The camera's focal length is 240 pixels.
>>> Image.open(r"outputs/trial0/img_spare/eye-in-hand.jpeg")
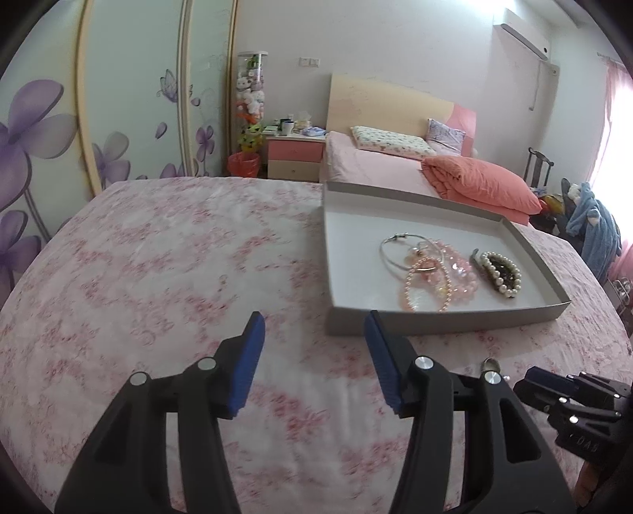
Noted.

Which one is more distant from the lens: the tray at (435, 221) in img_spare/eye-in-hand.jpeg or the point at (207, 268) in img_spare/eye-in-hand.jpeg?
tray at (435, 221) in img_spare/eye-in-hand.jpeg
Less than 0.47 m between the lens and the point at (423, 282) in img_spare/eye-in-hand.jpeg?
yes
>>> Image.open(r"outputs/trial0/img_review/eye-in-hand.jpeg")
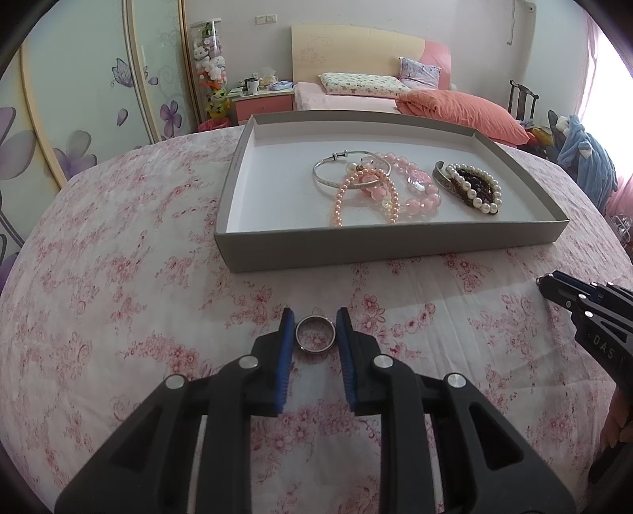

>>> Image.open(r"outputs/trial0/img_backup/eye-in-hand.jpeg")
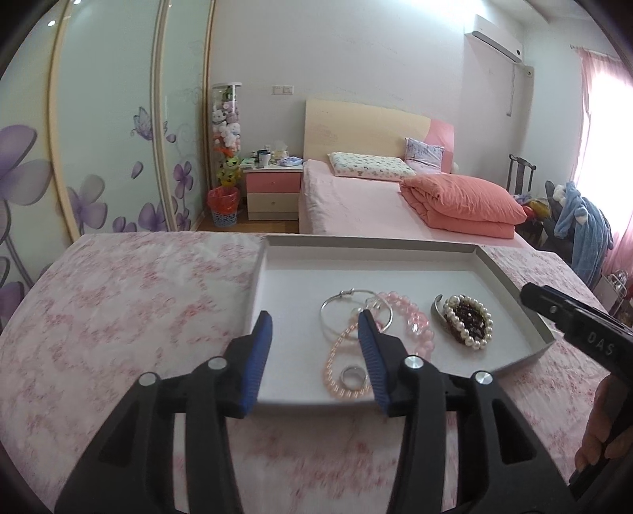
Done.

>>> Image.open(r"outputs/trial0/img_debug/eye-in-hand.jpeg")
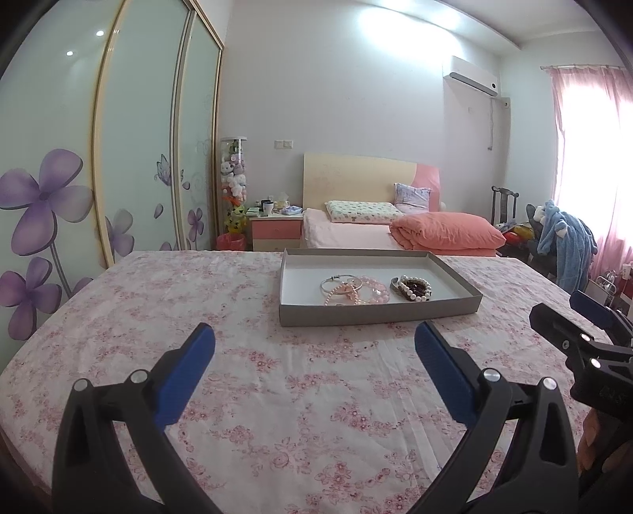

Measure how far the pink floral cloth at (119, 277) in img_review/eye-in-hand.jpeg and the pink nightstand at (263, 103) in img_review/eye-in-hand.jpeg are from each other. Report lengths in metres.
1.854
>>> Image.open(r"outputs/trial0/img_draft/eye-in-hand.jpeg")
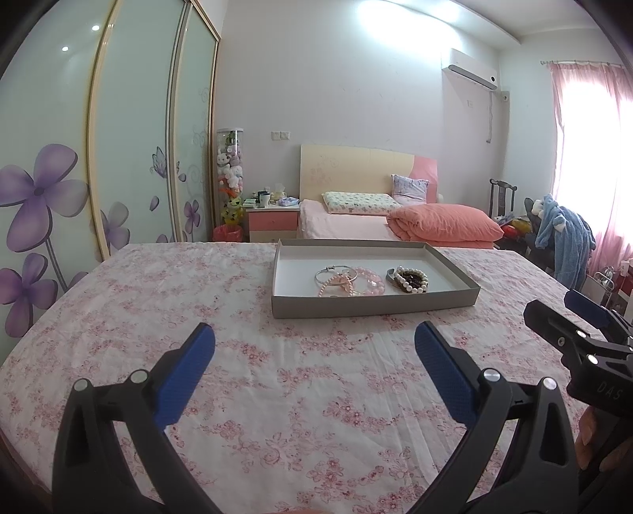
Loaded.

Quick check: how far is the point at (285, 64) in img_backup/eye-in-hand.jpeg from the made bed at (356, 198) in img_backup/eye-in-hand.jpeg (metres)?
1.427
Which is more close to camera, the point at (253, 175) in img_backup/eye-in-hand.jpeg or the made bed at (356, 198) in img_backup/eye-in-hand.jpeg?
made bed at (356, 198) in img_backup/eye-in-hand.jpeg
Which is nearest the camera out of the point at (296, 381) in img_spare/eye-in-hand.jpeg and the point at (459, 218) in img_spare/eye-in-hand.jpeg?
point at (296, 381) in img_spare/eye-in-hand.jpeg
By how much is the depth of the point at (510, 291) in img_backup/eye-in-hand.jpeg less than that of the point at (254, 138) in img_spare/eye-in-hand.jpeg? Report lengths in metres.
1.567
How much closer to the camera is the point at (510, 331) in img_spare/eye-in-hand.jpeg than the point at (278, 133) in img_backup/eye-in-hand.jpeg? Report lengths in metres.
1.764
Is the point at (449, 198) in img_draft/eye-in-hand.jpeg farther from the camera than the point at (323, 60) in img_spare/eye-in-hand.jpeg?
yes
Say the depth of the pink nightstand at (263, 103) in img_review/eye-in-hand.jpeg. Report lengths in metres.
1.546
